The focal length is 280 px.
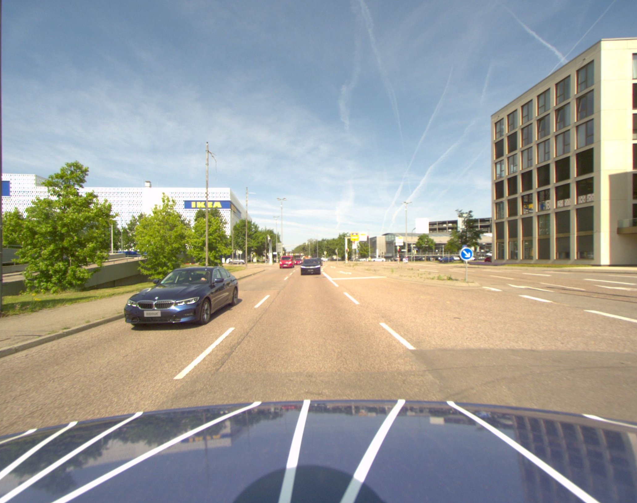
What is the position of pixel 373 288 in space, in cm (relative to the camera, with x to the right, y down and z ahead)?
(316, 211, 1605)

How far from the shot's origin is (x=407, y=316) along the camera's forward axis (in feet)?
26.6

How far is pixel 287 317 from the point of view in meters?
8.15

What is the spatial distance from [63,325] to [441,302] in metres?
11.9

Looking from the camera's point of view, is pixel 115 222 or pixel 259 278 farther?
pixel 259 278

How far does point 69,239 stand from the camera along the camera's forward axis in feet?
43.4

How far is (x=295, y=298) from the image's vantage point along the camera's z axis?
1207 cm

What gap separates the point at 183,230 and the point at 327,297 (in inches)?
701

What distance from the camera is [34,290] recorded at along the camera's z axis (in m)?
14.6

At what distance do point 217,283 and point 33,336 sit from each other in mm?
4157

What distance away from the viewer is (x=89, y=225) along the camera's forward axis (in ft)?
44.5

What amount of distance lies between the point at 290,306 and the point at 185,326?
4.44 m

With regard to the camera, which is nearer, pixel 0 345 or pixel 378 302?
pixel 0 345

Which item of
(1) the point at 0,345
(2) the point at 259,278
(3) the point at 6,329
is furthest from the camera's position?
(2) the point at 259,278

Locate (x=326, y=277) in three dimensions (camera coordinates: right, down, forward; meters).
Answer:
(0.77, 2.48, 26.46)

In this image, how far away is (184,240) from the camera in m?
25.7

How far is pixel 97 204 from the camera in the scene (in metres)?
14.1

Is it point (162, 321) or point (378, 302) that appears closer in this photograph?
point (162, 321)

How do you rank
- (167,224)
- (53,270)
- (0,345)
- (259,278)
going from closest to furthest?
1. (0,345)
2. (53,270)
3. (259,278)
4. (167,224)

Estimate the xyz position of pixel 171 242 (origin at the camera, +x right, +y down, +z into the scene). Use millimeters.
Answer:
(-13732, -827, 25748)

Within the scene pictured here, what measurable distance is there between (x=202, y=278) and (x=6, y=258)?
2709 cm

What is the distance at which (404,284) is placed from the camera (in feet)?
57.1

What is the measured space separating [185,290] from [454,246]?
208ft
